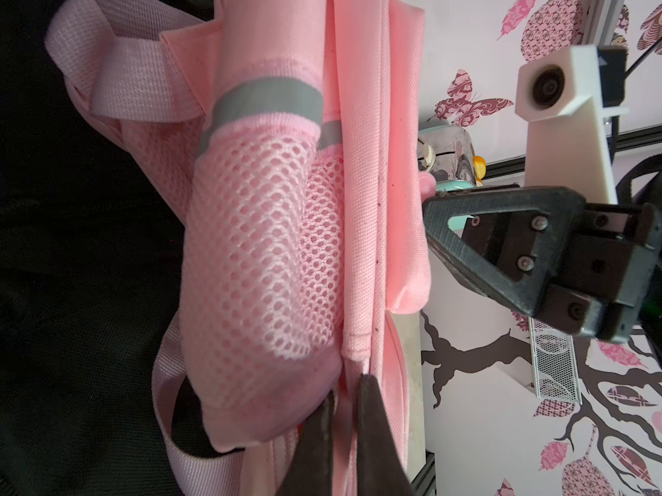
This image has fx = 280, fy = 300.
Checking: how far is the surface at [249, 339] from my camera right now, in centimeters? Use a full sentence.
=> The distance from the camera to the surface at [249, 339] is 6.4cm.
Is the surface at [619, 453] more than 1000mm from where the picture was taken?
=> no
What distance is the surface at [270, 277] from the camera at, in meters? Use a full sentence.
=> Along the camera's viewing axis, the surface at [270, 277] is 0.065m out.
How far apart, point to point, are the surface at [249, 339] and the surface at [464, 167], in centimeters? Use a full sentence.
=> Going straight from the surface at [249, 339] to the surface at [464, 167] covers 62.8cm.
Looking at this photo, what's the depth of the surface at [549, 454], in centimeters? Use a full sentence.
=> Measured from the camera, the surface at [549, 454] is 62.8cm away.
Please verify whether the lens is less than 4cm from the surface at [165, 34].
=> no
